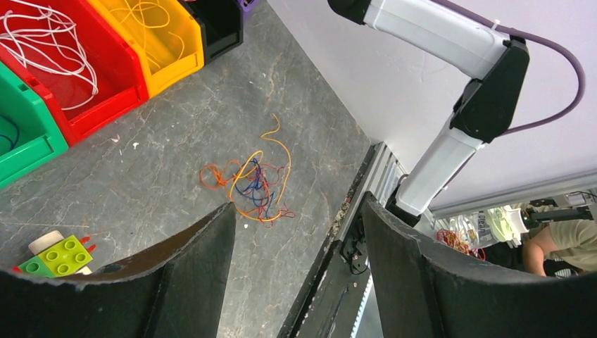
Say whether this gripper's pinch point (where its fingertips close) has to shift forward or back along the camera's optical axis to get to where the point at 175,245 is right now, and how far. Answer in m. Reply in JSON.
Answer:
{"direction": "back", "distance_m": 0.058}

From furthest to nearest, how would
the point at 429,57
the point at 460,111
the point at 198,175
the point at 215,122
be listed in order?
the point at 429,57
the point at 215,122
the point at 198,175
the point at 460,111

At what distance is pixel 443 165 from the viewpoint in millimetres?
495

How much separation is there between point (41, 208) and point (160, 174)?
13.6cm

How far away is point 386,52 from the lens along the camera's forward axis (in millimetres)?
740

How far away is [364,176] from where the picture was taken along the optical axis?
0.787 m

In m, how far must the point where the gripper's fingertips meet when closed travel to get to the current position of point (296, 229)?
0.431

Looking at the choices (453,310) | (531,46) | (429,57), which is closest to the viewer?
(453,310)

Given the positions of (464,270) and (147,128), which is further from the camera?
(147,128)

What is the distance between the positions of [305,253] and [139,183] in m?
0.309

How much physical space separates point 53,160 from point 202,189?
184mm

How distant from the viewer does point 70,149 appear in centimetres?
36.4

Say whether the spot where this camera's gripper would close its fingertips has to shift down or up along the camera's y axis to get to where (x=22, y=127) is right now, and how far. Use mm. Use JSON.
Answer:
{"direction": "up", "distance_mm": 65}

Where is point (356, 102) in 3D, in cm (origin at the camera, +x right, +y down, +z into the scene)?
(14.6, -18.2, 82.8)

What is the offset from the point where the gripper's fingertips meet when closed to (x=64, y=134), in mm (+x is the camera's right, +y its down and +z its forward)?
(-258, -57, 178)

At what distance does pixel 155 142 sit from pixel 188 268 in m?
0.401

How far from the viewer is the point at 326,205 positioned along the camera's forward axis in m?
0.647

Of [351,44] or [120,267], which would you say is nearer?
[120,267]

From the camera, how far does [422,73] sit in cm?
73.8

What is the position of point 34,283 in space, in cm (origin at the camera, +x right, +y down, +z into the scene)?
(-3.6, 1.5, 4.1)

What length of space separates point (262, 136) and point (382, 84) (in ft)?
1.285

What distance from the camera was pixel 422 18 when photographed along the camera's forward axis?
391 mm

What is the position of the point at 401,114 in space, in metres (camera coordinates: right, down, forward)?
(0.268, -0.149, 0.826)

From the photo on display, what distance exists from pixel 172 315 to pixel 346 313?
1.867 feet

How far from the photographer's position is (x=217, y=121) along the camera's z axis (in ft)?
1.719

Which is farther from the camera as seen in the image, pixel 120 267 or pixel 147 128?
pixel 147 128

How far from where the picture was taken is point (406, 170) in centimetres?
93.6
